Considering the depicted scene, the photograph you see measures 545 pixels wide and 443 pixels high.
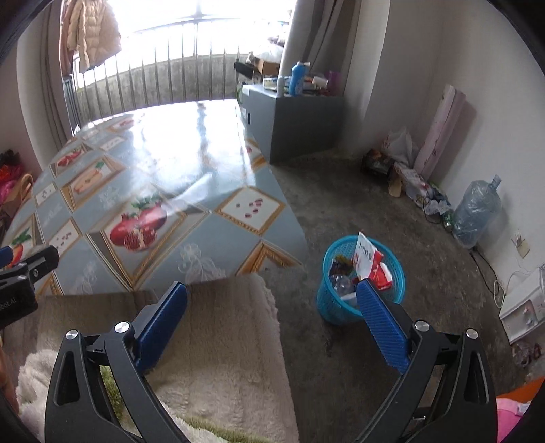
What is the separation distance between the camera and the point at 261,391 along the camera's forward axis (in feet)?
0.574

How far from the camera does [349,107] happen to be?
1206 millimetres

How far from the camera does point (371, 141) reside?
1.253 m

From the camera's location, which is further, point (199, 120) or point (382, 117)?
point (382, 117)

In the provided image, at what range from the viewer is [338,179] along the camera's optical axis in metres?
1.148

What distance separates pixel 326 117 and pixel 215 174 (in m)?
1.135

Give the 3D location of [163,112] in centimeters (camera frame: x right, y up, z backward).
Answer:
(-31.4, 33.2, -49.6)

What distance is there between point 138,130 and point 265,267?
1.567ft

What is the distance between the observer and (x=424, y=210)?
1.011 metres

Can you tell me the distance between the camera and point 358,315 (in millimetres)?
431

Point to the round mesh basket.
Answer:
(332, 308)

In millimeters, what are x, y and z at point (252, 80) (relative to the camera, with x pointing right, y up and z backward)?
(-158, 1286, -1539)

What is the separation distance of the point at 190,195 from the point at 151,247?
3.64 inches

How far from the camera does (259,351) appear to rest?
0.215m

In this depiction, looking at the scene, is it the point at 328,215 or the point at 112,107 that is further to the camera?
the point at 112,107

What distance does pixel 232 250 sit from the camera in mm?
216

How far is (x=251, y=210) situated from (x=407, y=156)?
1.472 meters

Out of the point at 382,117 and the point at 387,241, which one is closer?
the point at 387,241
